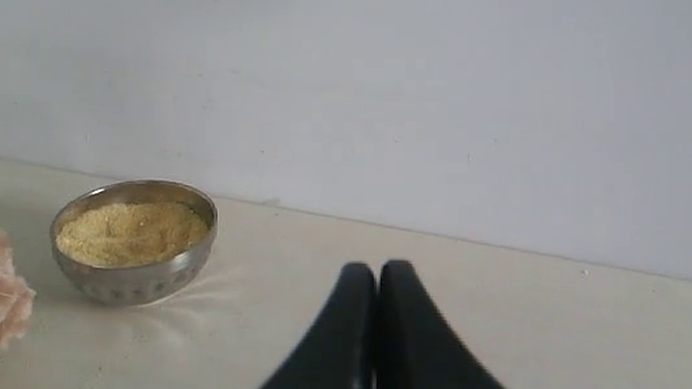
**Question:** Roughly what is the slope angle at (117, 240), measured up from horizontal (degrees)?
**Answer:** 14

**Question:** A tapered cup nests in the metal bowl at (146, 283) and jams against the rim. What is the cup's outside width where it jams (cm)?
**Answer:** 12.9

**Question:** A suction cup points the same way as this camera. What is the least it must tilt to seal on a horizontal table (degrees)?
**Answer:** 59

